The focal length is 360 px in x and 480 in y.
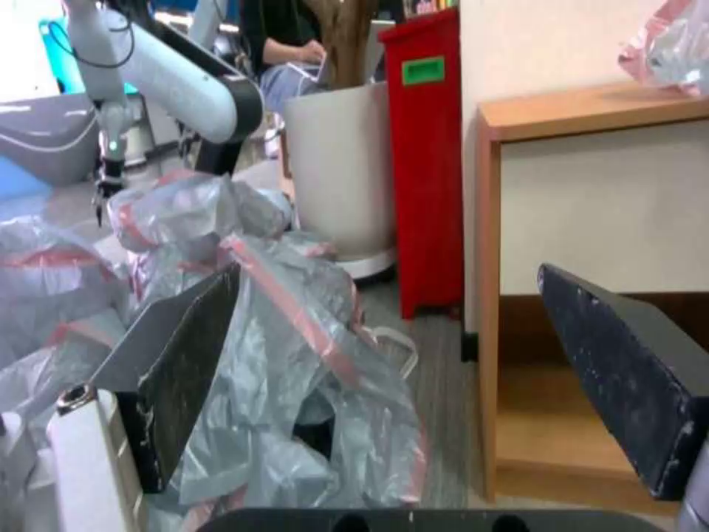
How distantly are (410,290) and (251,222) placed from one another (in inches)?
18.45

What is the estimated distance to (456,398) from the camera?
0.78 meters

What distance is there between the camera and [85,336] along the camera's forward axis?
54.7 cm

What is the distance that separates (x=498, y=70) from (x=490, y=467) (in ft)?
1.78

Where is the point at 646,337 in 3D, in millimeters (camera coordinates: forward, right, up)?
(85, 68, -13)

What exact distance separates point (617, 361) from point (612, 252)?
414mm

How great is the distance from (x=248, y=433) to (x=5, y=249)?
18.62 inches

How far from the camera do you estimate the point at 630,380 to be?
0.09 m

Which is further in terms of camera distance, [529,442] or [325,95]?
[325,95]

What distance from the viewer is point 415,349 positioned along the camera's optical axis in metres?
0.92

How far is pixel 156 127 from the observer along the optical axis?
4.73 metres

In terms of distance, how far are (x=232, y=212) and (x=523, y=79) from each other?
680 mm

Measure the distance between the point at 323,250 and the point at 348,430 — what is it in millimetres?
560

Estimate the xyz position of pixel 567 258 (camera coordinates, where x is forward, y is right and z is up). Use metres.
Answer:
(0.443, 0.258, 0.006)

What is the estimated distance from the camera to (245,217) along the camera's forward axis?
3.331ft

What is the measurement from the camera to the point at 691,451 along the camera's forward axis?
7.4 centimetres

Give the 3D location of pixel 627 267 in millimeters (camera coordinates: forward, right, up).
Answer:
(429, 322, -2)

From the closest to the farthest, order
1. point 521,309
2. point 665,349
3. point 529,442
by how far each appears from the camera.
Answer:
1. point 665,349
2. point 529,442
3. point 521,309

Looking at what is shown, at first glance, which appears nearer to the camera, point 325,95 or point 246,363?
point 246,363

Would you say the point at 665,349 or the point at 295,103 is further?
the point at 295,103

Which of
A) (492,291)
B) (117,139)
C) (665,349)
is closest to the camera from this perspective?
(665,349)

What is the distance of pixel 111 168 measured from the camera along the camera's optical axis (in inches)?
46.88

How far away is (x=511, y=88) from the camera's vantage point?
0.70 metres
